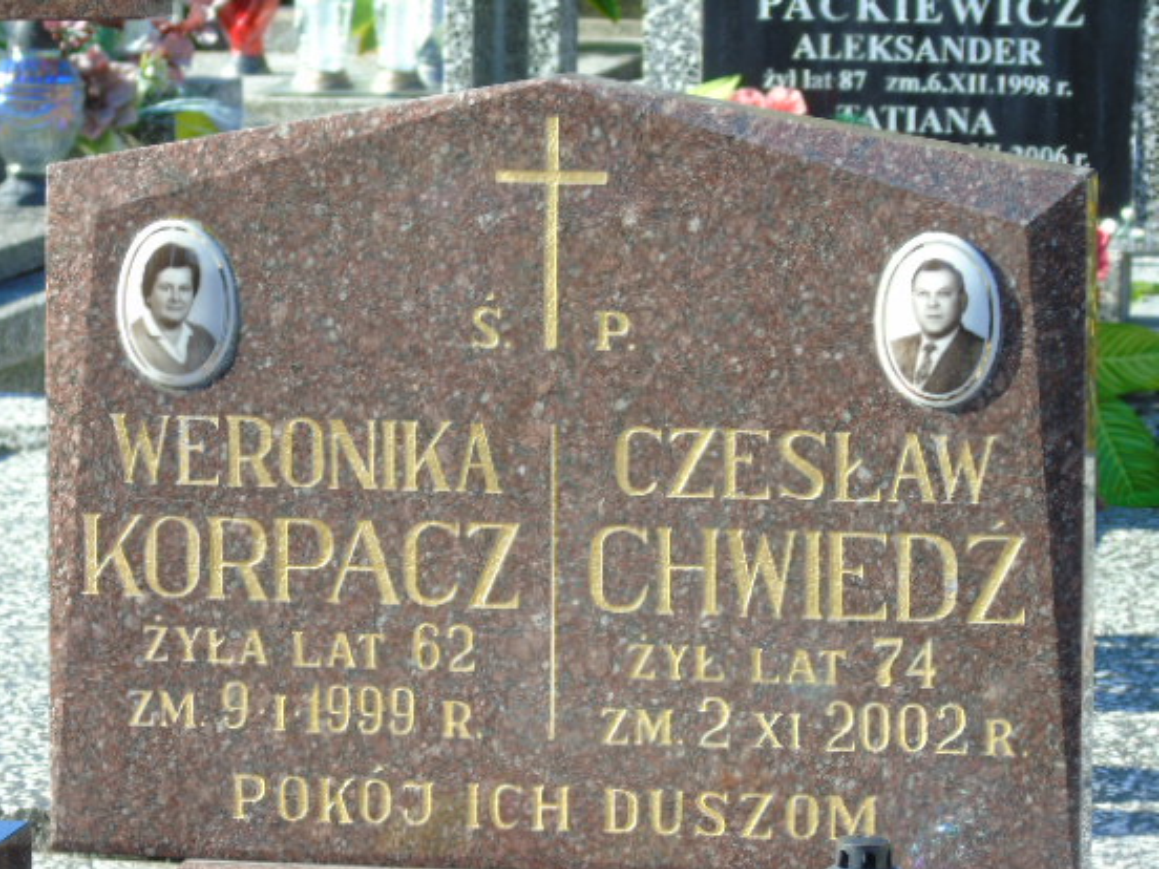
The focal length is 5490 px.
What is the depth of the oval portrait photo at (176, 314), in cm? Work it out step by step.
Opposite edges: (176, 218), (176, 390)
Physical size ≈ 12.5 cm
Apparent size = 390 − 218 = 172 px
Depth = focal length × physical size / apparent size = 5490 × 12.5 / 172 = 399.0 cm
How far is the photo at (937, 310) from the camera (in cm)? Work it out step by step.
Opposite edges: (940, 232), (940, 409)
Physical size ≈ 12.4 cm
Apparent size = 409 − 232 = 177 px
Depth = focal length × physical size / apparent size = 5490 × 12.4 / 177 = 384.6 cm
